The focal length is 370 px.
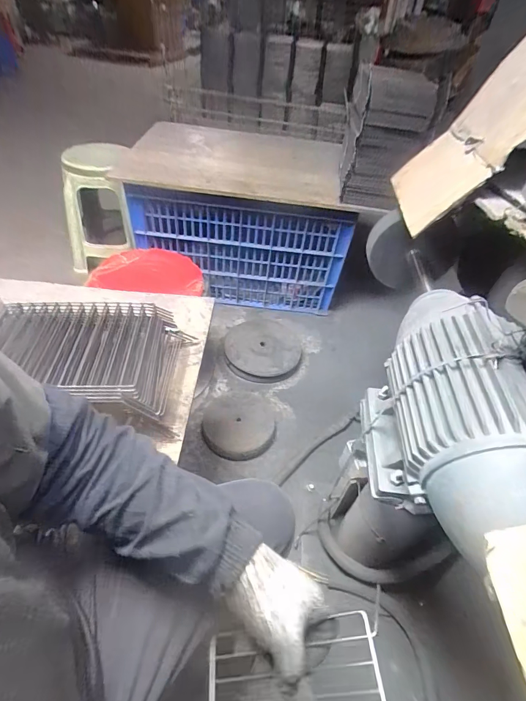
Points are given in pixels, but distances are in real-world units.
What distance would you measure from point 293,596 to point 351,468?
49.4 centimetres

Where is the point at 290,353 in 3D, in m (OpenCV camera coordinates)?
(0.098, 0.010, 1.333)

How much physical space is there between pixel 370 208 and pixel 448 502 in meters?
1.067

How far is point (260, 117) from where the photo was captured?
7.141 feet

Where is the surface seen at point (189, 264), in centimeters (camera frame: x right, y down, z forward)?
(-22.1, -25.8, 111.4)

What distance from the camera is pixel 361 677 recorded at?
0.533 m

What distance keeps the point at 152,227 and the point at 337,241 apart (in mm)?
684

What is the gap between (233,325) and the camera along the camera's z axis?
150.2 centimetres

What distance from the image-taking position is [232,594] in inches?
14.15

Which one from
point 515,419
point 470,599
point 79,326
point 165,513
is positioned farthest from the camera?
point 470,599

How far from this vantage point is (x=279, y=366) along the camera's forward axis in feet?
4.298

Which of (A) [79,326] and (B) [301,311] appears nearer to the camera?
(A) [79,326]

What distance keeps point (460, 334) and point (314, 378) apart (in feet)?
2.726

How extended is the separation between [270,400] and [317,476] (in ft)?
0.990

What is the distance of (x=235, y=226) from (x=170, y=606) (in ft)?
3.870

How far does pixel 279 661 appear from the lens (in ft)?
1.157

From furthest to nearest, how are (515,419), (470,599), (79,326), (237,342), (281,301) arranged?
(281,301)
(237,342)
(470,599)
(79,326)
(515,419)

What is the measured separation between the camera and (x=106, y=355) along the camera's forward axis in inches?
26.63

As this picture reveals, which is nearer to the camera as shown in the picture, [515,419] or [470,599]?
[515,419]

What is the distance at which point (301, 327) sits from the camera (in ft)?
4.982

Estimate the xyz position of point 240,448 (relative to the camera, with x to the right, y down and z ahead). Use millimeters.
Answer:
(-65, 285, 1076)

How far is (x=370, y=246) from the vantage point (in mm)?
860
